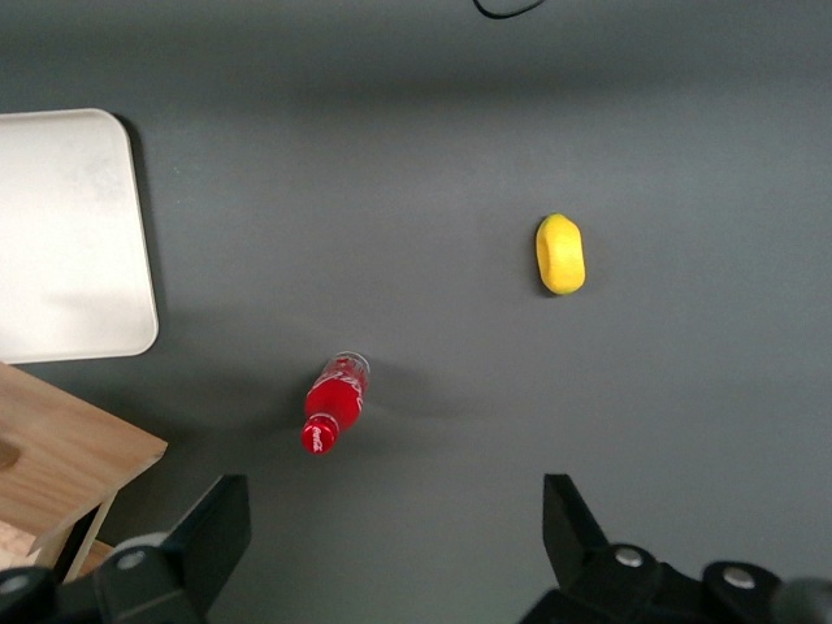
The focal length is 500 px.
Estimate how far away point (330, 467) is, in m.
0.604
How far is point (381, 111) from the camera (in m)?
0.538
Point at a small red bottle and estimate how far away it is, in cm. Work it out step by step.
Position in the image: (336, 395)
Edges: (311, 388), (357, 417)
Span in the image = sqrt((357 - 311)^2 + (417 - 388)^2) = 54 px
True span: about 5.0 cm
Depth = focal length * true span / span in the image = 500 * 5.0 / 54 = 46.3 cm
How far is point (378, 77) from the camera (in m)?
0.532
